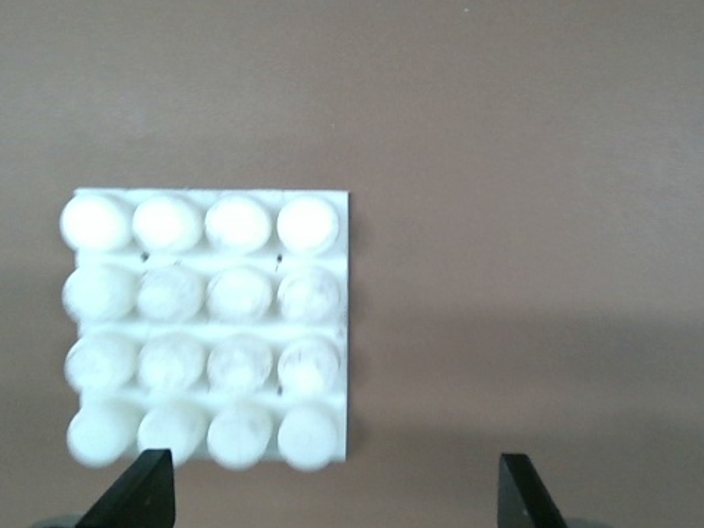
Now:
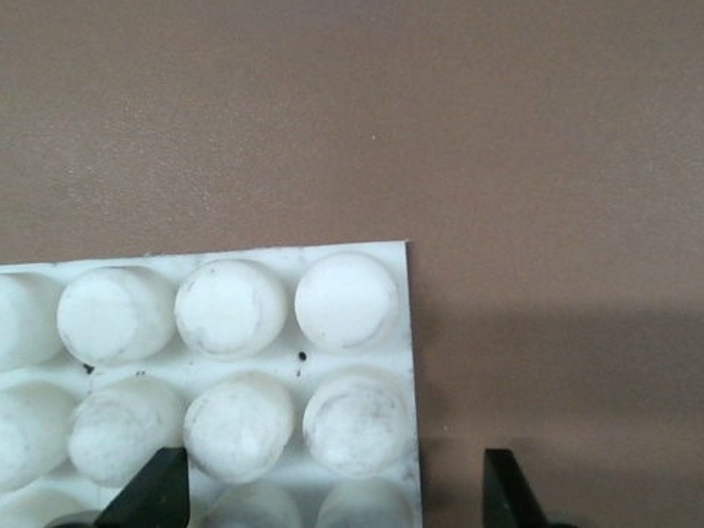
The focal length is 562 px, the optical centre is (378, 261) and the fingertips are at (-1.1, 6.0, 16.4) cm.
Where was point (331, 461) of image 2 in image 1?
[292, 317]
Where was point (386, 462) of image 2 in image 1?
[325, 319]
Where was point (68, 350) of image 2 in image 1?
[137, 242]
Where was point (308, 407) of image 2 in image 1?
[281, 284]
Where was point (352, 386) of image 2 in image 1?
[307, 274]
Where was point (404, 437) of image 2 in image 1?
[337, 307]
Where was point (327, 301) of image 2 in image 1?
[296, 223]
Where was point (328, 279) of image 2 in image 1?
[298, 211]
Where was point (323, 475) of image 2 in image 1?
[288, 330]
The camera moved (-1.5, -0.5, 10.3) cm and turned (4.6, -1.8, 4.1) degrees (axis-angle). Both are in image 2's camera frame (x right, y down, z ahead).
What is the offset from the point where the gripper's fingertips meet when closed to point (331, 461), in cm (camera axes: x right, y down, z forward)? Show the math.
In image 1: (292, 317)
Lens distortion: small
With the camera's turn undone = (292, 317) rotated by (-4.6, 1.8, -4.1) degrees = (315, 368)
Parallax in y = 368 - 461 = -93 px
Pixels from centre = 368 - 261 = 107 px
Depth = (focal length × move down - pixels from centre × move ahead) / parallax = (562 × (-0.5) - 107 × 10.3) / (-93) = (-281 - 1102.1) / (-93) = -1383.1 / (-93) = 14.9 cm
Right of the camera = (x - centre x) × depth / focal length = (331 - 378) × 14.9 / 562 = -1.2 cm
Down from the camera = (y - centre y) × depth / focal length = (461 - 261) × 14.9 / 562 = 5.3 cm
Offset = (right, down, depth) - fingertips = (-1.2, 5.3, 14.9) - (-1.1, 6.0, 16.4) = (-0.1, -0.7, -1.5) cm
Would the fingertips close on that exact spot? yes
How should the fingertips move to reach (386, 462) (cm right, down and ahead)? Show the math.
In image 1: (325, 319)
Lens distortion: small
With the camera's turn undone = (325, 319) rotated by (-4.6, 1.8, -4.1) degrees = (348, 368)
Parallax in y = 368 - 462 = -94 px
Pixels from centre = 368 - 261 = 107 px
Depth = (focal length × move down - pixels from centre × move ahead) / parallax = (562 × (-0.5) - 107 × 10.3) / (-94) = (-281 - 1102.1) / (-94) = -1383.1 / (-94) = 14.7 cm
Right of the camera = (x - centre x) × depth / focal length = (386 - 378) × 14.7 / 562 = 0.2 cm
Down from the camera = (y - centre y) × depth / focal length = (462 - 261) × 14.7 / 562 = 5.3 cm
Offset = (right, down, depth) - fingertips = (0.2, 5.3, 14.7) - (-1.1, 6.0, 16.4) = (1.3, -0.7, -1.7) cm
Would the fingertips close on that exact spot? yes
